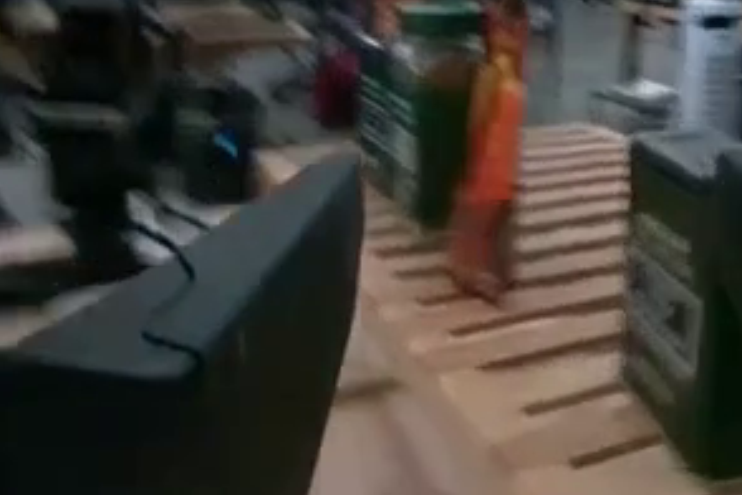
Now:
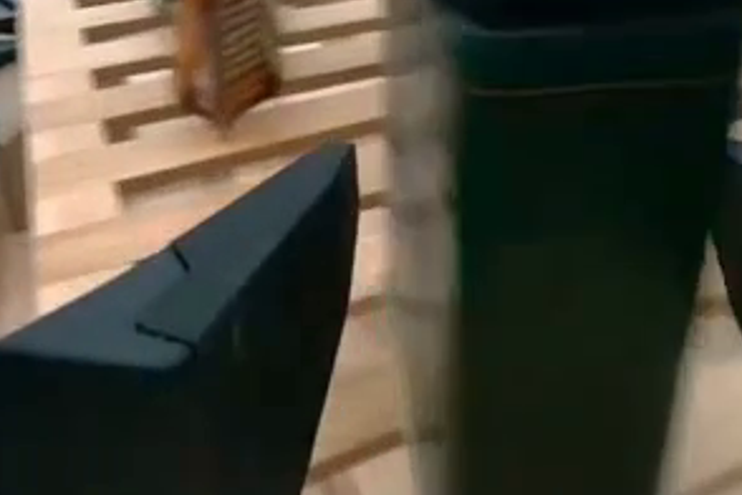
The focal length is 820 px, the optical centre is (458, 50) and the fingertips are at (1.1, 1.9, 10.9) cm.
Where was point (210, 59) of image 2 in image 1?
[492, 263]
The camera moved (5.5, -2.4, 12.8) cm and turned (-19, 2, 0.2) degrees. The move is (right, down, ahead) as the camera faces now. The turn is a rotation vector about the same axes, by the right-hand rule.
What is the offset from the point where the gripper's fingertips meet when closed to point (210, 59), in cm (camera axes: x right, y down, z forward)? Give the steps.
Match in image 1: (492, 263)
Lens distortion: small
With the camera's turn undone = (492, 263) rotated by (19, -2, -0.2) degrees = (463, -14)
Shift in x = 463 - 210 = 253 px
Pixels from centre = 463 - 458 = 5 px
Depth = (focal length × move right - pixels from centre × move ahead) / shift = (820 × 5.5 - 5 × 12.8) / 253 = (4510 - 64) / 253 = 4446 / 253 = 17.6 cm
Right of the camera = (x - centre x) × depth / focal length = (210 - 458) × 17.6 / 820 = -5.3 cm
Down from the camera = (y - centre y) × depth / focal length = (59 - 50) × 17.6 / 820 = 0.2 cm
From the fingertips = (right, down, depth) - fingertips = (-5.3, 0.2, 17.6) - (1.1, 1.9, 10.9) = (-6.4, -1.7, 6.7) cm
If I closed now, would that point be between the fingertips? no
